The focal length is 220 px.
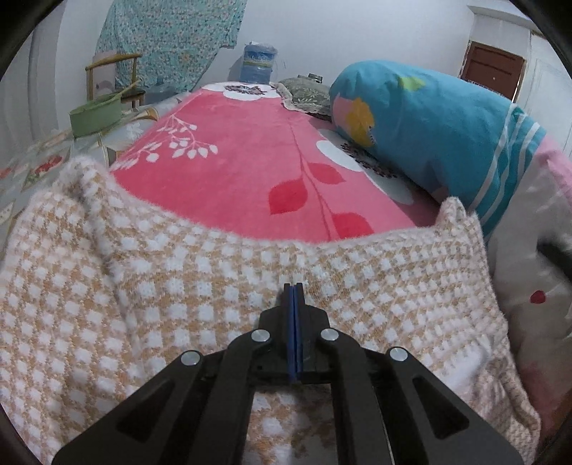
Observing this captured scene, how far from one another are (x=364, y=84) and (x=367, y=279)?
0.979 feet

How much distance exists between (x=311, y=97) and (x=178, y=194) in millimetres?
400

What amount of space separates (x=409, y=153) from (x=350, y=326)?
240 millimetres

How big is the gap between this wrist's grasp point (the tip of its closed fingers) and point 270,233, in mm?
42

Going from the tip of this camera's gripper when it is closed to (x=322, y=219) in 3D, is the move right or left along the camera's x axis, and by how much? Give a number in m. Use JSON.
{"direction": "right", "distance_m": 0.028}

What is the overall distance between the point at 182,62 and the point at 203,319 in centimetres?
178.1

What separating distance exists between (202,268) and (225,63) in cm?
180.8

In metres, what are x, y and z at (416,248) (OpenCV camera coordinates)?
(0.084, 0.006, 0.123)

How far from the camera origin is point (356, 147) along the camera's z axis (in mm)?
332

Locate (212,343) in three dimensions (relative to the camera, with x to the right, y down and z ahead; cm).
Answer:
(-2.9, 4.2, 7.7)

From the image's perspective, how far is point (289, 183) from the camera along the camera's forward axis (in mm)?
190

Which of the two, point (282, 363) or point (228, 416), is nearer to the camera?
point (228, 416)

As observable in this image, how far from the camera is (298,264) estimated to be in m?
0.112

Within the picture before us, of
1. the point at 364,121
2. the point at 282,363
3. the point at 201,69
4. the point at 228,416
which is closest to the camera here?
the point at 228,416

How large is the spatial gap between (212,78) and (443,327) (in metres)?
1.885

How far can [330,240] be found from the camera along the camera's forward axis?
6.00 inches

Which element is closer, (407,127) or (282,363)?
(282,363)

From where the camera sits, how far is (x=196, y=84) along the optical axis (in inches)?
52.82

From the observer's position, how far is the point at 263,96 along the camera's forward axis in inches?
16.69

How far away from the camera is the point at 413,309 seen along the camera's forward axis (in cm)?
10.3

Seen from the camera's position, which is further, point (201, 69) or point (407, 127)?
point (201, 69)

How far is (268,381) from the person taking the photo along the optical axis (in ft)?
0.195

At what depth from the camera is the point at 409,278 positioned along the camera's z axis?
0.114 metres

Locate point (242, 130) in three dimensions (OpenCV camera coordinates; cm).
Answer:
(-5.5, -13.7, 25.3)

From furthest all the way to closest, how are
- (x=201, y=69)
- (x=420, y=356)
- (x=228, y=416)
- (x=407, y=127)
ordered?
(x=201, y=69)
(x=407, y=127)
(x=420, y=356)
(x=228, y=416)

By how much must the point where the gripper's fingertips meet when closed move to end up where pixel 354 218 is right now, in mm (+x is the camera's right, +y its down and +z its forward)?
(58, -52, 47)

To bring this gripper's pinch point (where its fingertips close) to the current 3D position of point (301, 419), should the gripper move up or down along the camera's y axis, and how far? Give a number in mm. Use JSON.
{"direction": "down", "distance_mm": 34}
